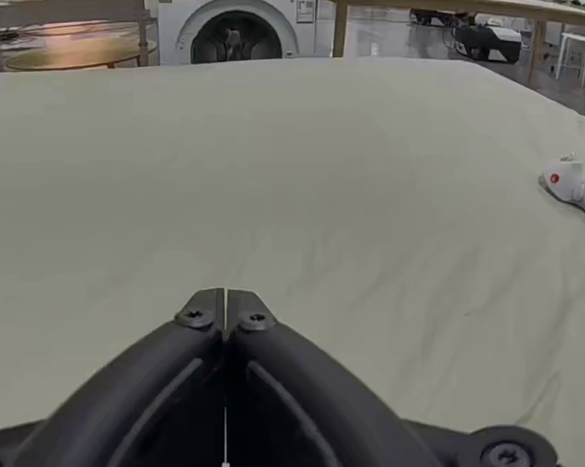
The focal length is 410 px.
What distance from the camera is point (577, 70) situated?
3.483 metres

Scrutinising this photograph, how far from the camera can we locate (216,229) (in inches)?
15.08

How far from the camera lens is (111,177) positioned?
1.453 feet

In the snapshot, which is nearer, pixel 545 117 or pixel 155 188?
pixel 155 188

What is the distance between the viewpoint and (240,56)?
1407mm

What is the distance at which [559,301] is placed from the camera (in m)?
0.311

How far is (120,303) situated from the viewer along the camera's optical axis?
0.298 m

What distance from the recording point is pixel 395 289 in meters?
0.331

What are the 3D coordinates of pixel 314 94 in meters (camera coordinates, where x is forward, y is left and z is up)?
(0.726, -0.045, 0.253)

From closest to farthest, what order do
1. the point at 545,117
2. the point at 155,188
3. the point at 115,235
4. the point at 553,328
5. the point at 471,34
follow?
the point at 553,328, the point at 115,235, the point at 155,188, the point at 545,117, the point at 471,34

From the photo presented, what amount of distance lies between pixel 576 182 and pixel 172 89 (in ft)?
2.283

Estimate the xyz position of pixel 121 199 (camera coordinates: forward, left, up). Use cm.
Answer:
(41.0, 18.1, 3.1)

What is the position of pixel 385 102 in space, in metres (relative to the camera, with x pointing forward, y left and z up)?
(0.708, -0.174, 0.229)

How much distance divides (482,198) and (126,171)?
0.419 metres

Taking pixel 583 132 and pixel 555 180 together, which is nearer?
pixel 555 180

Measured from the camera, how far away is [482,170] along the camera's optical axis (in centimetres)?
49.9

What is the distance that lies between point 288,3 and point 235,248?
122.5 centimetres

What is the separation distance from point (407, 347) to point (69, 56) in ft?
5.966

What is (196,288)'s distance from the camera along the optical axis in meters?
0.322

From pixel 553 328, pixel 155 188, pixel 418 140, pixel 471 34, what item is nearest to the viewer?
pixel 553 328

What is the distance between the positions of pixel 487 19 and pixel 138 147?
4492 millimetres

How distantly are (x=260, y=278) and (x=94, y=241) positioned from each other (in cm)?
15.6

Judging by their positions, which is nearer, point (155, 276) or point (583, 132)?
point (155, 276)
